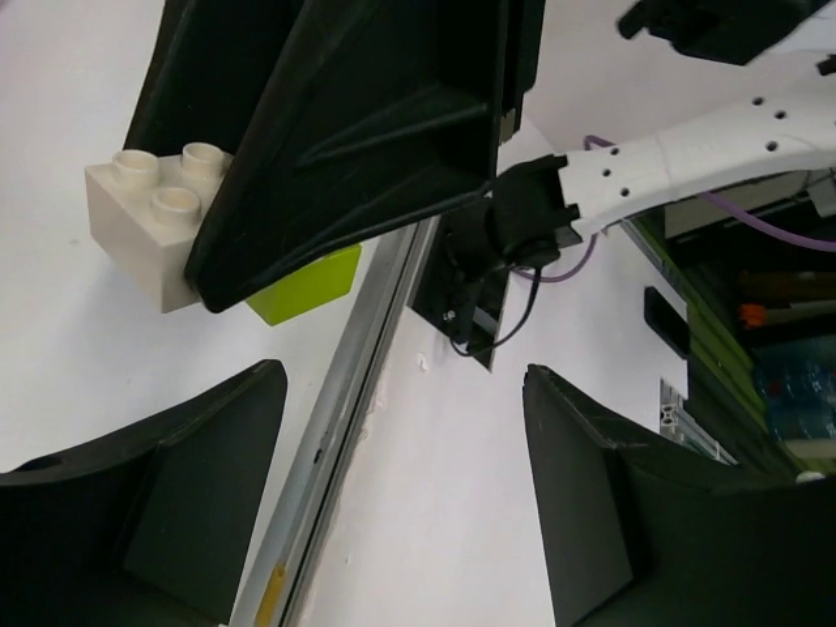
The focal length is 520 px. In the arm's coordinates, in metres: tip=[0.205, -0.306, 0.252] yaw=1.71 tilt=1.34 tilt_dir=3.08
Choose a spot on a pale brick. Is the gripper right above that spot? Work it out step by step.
Pale brick: pixel (139, 222)
Going straight down, the gripper lands at: (160, 453)
Gap right in the picture ≈ -0.075 m
Gap up in the picture ≈ 0.015 m
Picture right, in the arm's axes = (cos(yaw), sin(yaw)) = (cos(1.71), sin(1.71)) = (-0.139, 0.990)
Picture up, in the arm's axes = (-sin(yaw), cos(yaw)) = (-0.990, -0.139)
Move = gap right × picture right + gap up × picture up = -0.075 × (-0.139, 0.990) + 0.015 × (-0.990, -0.139) = (-0.004, -0.076) m
New position = tip + move = (0.205, -0.306) + (-0.004, -0.076) = (0.201, -0.382) m
Length of the move = √((-0.004)² + (-0.076)²) = 0.076 m
Lined up (within 0.02 m)? 0.076 ≥ 0.02, so no
